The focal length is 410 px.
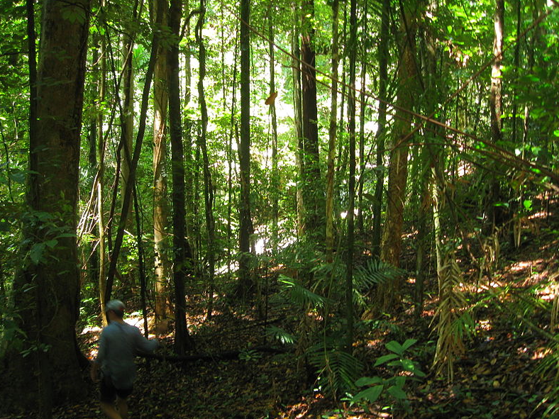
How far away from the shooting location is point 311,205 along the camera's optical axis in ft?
27.4

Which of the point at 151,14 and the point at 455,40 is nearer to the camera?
the point at 455,40

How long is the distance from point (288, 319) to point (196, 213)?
3.86 m

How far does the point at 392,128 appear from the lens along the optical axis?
2141 mm

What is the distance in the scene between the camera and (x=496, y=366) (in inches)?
161

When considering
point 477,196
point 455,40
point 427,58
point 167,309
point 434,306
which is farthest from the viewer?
point 167,309

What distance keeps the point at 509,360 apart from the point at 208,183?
5.95 metres

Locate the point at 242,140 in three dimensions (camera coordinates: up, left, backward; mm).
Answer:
(1458, 774, -8727)

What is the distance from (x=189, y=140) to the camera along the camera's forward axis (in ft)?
30.0

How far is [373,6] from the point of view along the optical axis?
2.23 metres

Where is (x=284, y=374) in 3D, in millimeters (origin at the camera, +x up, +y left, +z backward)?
(-2402, -67, -5986)

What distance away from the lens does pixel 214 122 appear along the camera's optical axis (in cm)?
1004

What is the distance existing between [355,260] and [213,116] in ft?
17.5

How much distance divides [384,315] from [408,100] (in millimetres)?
4753

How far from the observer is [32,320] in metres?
5.07

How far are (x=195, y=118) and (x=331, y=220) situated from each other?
20.7 ft

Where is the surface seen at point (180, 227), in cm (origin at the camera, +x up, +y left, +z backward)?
(-28, 158, -658)

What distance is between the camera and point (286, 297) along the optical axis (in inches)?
221

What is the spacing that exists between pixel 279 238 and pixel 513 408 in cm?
416

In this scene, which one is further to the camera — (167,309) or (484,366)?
(167,309)

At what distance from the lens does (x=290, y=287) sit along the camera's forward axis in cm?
493

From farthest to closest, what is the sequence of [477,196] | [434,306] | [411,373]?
[434,306] > [411,373] > [477,196]

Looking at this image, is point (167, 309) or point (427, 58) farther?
point (167, 309)
